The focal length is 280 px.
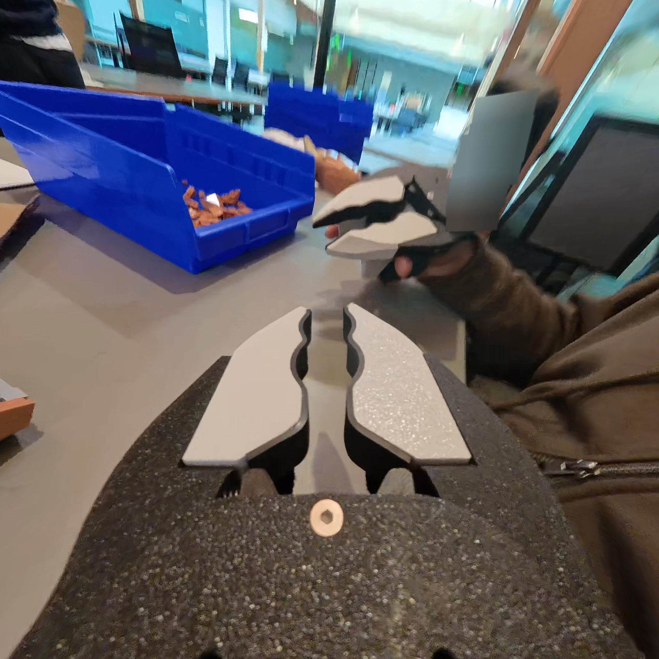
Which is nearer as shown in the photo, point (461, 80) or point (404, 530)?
point (404, 530)

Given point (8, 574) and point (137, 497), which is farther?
point (8, 574)

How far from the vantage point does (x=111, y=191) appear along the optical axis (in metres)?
0.27

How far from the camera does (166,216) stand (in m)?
0.24

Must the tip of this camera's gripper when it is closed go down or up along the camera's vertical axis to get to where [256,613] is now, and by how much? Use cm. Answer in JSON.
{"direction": "down", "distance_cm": 5.0}

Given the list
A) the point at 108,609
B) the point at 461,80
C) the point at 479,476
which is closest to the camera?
the point at 108,609

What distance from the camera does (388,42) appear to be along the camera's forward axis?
4973 millimetres

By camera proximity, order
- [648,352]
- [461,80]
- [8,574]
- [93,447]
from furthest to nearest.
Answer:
[461,80], [648,352], [93,447], [8,574]

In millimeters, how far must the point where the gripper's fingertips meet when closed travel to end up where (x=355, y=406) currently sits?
75

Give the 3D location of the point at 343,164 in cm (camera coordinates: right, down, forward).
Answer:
(1.9, -22.8, 38.3)

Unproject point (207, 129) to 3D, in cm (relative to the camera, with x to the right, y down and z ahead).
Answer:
(-17.9, -29.5, 40.7)

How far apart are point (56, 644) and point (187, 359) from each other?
0.596 feet

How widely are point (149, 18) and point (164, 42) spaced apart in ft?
12.93

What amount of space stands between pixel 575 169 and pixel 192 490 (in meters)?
0.97

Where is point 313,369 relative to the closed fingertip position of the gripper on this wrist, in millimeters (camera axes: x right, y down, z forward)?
(-12, 42, 81)

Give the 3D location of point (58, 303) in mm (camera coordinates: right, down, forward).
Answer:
(-215, -20, 219)

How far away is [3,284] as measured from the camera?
0.22m

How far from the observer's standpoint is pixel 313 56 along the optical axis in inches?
194.79

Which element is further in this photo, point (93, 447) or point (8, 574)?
point (93, 447)

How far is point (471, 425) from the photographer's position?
0.233ft

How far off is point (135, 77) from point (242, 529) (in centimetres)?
287.1

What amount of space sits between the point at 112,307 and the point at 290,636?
265 millimetres

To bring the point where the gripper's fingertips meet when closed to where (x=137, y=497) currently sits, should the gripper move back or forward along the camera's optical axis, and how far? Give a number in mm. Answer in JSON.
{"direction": "back", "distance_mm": 88}

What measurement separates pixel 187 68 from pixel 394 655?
5.94 metres

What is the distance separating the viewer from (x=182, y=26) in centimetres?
484.0

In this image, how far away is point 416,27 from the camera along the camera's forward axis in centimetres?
477.7

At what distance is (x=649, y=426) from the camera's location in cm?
16.2
